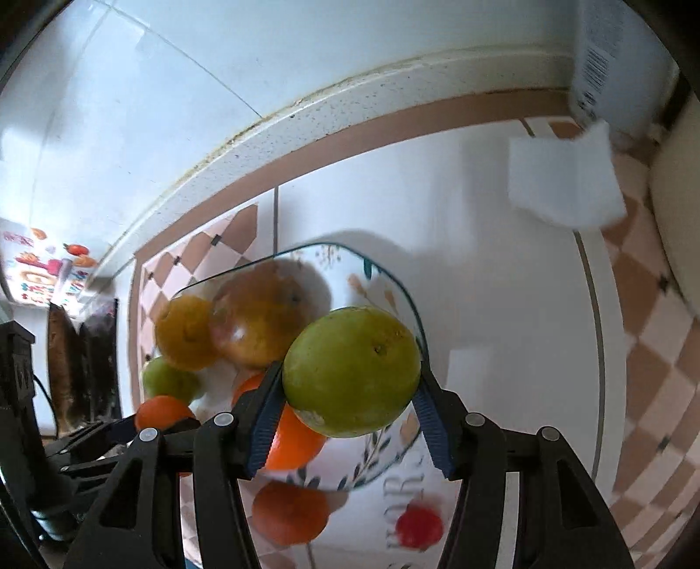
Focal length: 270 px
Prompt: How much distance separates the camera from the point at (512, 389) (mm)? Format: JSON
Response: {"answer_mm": 134}

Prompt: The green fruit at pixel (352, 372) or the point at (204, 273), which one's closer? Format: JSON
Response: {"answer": "green fruit at pixel (352, 372)"}

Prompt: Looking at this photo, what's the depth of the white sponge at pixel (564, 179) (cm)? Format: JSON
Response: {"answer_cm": 12.2}

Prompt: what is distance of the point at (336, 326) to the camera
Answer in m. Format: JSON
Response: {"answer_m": 0.099}

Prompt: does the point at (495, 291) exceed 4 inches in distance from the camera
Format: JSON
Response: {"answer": true}

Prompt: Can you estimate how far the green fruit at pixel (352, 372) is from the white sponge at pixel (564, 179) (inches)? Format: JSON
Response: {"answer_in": 7.0}

